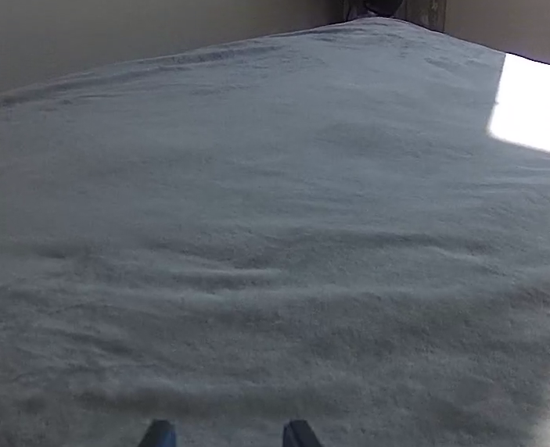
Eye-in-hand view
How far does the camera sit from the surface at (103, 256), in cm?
Somewhere near 34.1 centimetres.
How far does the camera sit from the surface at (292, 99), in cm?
Somewhere near 70.3 centimetres.
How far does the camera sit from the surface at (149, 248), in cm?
Somewhere near 35.4 centimetres.
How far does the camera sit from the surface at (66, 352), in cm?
Somewhere near 25.8 centimetres.
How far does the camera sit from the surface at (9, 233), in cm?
Somewhere near 36.9 centimetres.
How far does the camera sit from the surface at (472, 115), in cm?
Somewhere near 71.0 centimetres.
